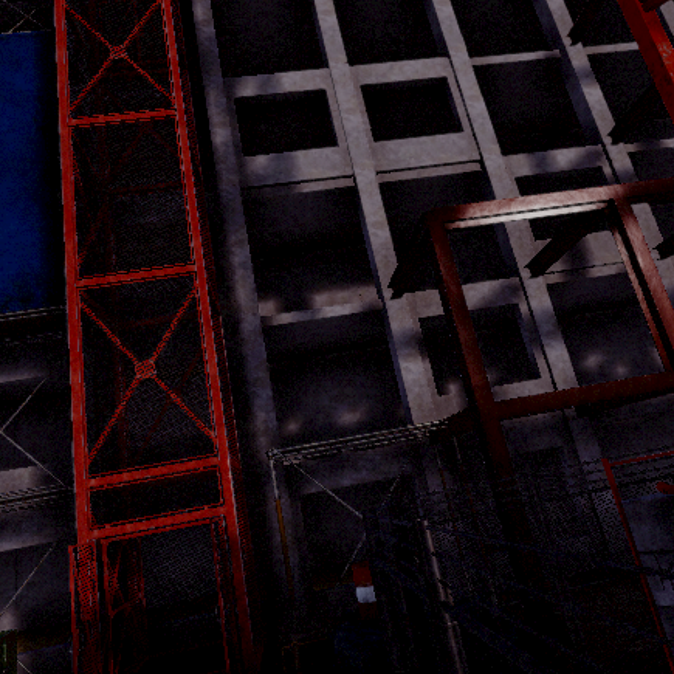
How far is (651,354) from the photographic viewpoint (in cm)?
1848

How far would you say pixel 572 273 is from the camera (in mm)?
14770

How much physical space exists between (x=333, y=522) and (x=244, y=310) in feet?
24.4

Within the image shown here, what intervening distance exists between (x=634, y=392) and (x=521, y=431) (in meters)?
4.06

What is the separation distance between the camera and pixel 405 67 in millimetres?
16442

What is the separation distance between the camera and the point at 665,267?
48.5 feet

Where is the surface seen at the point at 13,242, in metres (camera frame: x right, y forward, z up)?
(-7.51, 11.27, 2.17)

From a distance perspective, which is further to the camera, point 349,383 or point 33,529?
point 349,383

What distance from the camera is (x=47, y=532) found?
36.5ft

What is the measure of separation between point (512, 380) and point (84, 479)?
14.0m

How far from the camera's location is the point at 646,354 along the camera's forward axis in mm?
18454

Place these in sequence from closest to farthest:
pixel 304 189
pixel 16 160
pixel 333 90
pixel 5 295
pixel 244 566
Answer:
1. pixel 244 566
2. pixel 5 295
3. pixel 16 160
4. pixel 304 189
5. pixel 333 90

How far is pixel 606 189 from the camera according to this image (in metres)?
10.6

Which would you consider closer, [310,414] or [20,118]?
[20,118]

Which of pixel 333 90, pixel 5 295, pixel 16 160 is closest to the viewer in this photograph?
pixel 5 295

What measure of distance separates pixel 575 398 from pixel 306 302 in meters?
10.5

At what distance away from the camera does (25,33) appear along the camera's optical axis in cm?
1316

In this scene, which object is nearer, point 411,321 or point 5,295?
point 5,295

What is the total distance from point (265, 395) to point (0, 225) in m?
7.38

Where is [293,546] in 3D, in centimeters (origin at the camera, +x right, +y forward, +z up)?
(-103, 1141, -490)

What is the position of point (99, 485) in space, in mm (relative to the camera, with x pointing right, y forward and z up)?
(-4339, 8824, -2731)

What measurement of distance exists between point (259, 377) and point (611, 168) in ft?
41.4

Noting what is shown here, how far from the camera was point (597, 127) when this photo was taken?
53.2 feet
